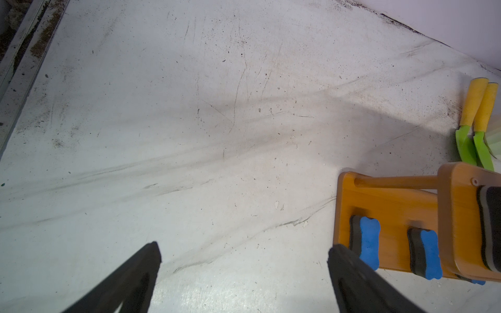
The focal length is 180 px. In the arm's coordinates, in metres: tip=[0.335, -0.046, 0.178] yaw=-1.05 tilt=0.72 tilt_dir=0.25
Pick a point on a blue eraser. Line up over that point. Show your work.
Blue eraser: pixel (366, 227)
Spot straight below the gripper: (220, 218)
Gap right in the image ≈ 0.216 m
Gap up in the image ≈ -0.015 m
Image right, in the arm's axes = (cos(yaw), sin(yaw)) = (cos(-1.05), sin(-1.05)) = (0.498, -0.867)
Image up, in the arm's axes = (-sin(yaw), cos(yaw)) = (0.867, 0.498)
Move = gap right × image right + gap up × image up = 0.216 × (0.498, -0.867) + (-0.015) × (0.867, 0.498) = (0.095, -0.195) m
Target = tip + move = (0.335, -0.046) + (0.095, -0.195) = (0.430, -0.241) m
Length of the move = √(0.095² + (-0.195)²) = 0.217 m
Lined up before moving (within 0.02 m)? 0.217 ≥ 0.02, so no
